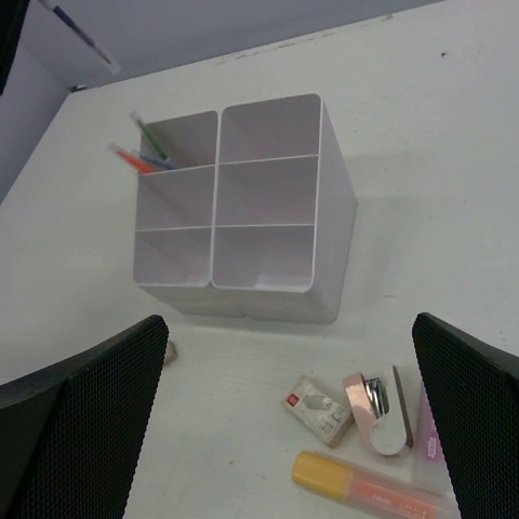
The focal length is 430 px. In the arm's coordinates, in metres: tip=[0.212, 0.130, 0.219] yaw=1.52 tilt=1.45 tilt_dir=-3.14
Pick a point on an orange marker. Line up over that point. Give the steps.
Orange marker: pixel (371, 490)
Spot straight below the gripper: (396, 423)
Error right in the image ≈ -0.025 m
Error up in the image ≈ -0.040 m
Image right, in the arm's axes = (cos(yaw), sin(yaw)) = (cos(1.52), sin(1.52)) = (0.051, 0.999)
Image up, in the arm's axes = (-sin(yaw), cos(yaw)) = (-0.999, 0.051)
Move = error right · image right + error up · image up = -0.025 · (0.051, 0.999) + (-0.040) · (-0.999, 0.051) = (0.039, -0.027) m
Goal = tip + move = (0.212, 0.130) + (0.039, -0.027) = (0.251, 0.103) m
Distance to move = √(0.039² + (-0.027)²) = 0.047 m
Lined up already (within 0.02 m)? 0.047 ≥ 0.02, so no
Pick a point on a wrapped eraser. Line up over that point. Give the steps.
Wrapped eraser: pixel (317, 408)
Spot straight below the gripper: (396, 423)
Error right in the image ≈ -0.062 m
Error up in the image ≈ 0.018 m
Image right, in the arm's axes = (cos(yaw), sin(yaw)) = (cos(1.52), sin(1.52)) = (0.051, 0.999)
Image up, in the arm's axes = (-sin(yaw), cos(yaw)) = (-0.999, 0.051)
Move = error right · image right + error up · image up = -0.062 · (0.051, 0.999) + 0.018 · (-0.999, 0.051) = (-0.021, -0.061) m
Goal = tip + move = (0.212, 0.130) + (-0.021, -0.061) = (0.191, 0.069) m
Distance to move = √((-0.021)² + (-0.061)²) = 0.065 m
Lined up already (within 0.02 m)? 0.065 ≥ 0.02, so no
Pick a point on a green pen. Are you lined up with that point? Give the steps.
Green pen: pixel (154, 140)
Spot straight below the gripper: (396, 423)
Error right in the image ≈ -0.186 m
Error up in the image ≈ 0.262 m
Image right, in the arm's axes = (cos(yaw), sin(yaw)) = (cos(1.52), sin(1.52)) = (0.051, 0.999)
Image up, in the arm's axes = (-sin(yaw), cos(yaw)) = (-0.999, 0.051)
Move = error right · image right + error up · image up = -0.186 · (0.051, 0.999) + 0.262 · (-0.999, 0.051) = (-0.271, -0.172) m
Goal = tip + move = (0.212, 0.130) + (-0.271, -0.172) = (-0.059, -0.042) m
Distance to move = √((-0.271)² + (-0.172)²) = 0.321 m
Lined up (within 0.02 m)? 0.321 ≥ 0.02, so no
